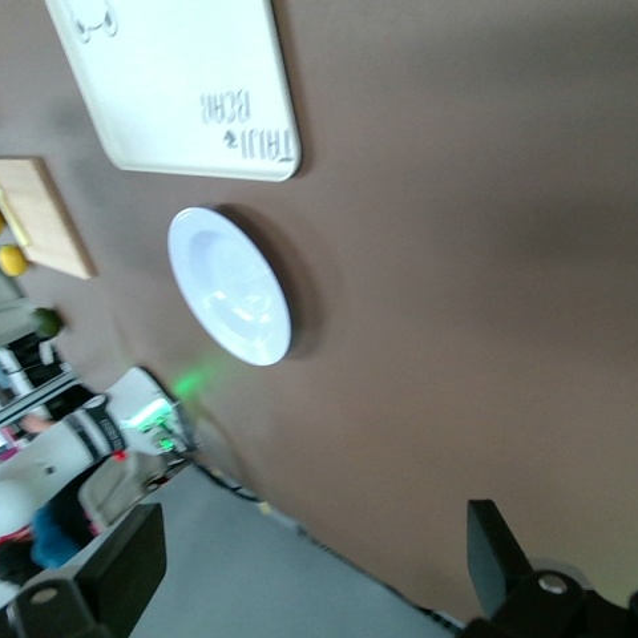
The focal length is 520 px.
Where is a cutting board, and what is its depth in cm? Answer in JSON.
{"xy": [21, 186], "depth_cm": 100.9}
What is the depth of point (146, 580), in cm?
13.7
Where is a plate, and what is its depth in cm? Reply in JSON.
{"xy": [229, 285], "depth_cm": 68.3}
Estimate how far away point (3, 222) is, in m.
1.231
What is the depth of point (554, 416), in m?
0.452
